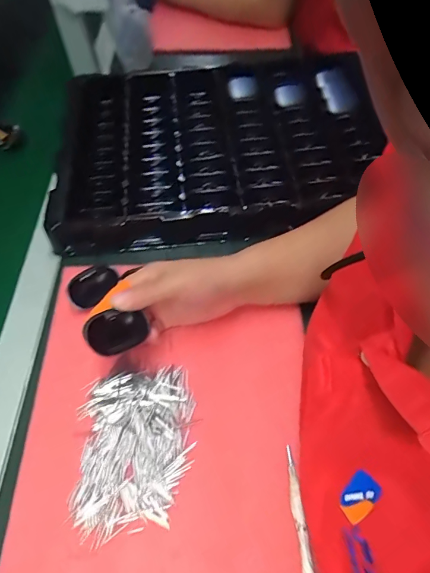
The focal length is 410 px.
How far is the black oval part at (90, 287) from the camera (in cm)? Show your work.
Endpoints: (72, 304), (110, 266)
True size ≈ 5.7 cm
Size in pixels = √((110 - 72)² + (304 - 266)²) = 54 px
Depth = focal length × true size / size in pixels = 410 × 5.7 / 54 = 43.3 cm
